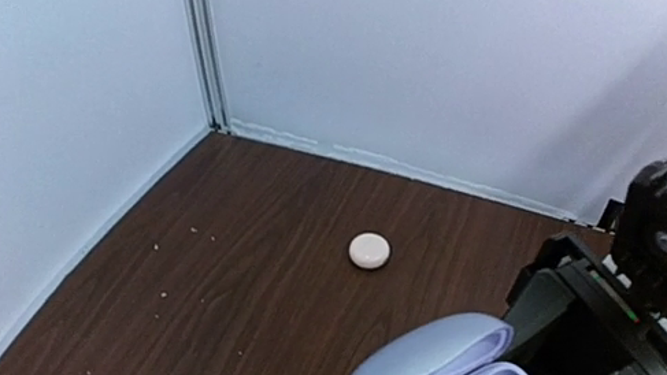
Would the small round white disc go between two walls 3 cm apart?
No
Work out whether the lilac charging case or the small round white disc is the more distant one.
The small round white disc lies farther out.
